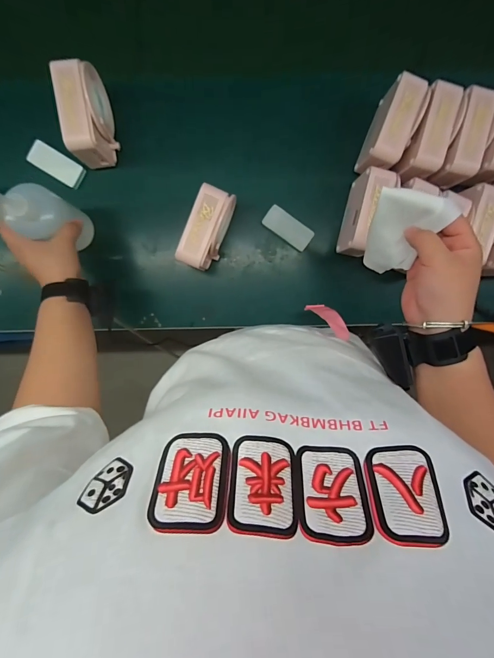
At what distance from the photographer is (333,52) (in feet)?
1.949

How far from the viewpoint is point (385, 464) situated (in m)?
0.202

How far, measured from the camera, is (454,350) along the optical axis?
31.6 centimetres

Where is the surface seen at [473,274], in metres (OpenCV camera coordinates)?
(0.219, -0.052, 0.312)

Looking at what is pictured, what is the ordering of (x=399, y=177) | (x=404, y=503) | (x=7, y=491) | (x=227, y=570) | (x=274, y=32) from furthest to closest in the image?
(x=274, y=32) > (x=399, y=177) > (x=7, y=491) > (x=404, y=503) > (x=227, y=570)

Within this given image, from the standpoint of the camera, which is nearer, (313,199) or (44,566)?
(44,566)

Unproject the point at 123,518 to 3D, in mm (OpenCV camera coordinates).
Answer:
(-66, 102, 180)

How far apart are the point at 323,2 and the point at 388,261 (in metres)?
0.530

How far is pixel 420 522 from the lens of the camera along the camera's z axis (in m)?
0.177

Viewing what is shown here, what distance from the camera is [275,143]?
2.218 feet

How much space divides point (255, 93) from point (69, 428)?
67.4 cm

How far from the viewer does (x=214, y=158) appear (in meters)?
0.682

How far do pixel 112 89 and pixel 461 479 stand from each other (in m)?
0.744

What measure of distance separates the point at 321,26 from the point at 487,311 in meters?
0.598

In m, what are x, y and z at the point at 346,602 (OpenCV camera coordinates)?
(0.047, 0.128, 0.154)

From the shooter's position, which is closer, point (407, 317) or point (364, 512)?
point (364, 512)

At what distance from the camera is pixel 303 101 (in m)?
0.641

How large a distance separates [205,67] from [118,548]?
2.482 feet

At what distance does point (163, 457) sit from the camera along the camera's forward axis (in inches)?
7.93

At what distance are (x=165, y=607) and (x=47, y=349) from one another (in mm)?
352

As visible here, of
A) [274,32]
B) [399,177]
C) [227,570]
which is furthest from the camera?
[274,32]

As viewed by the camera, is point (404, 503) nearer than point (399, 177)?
Yes

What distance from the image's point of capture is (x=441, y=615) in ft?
0.501
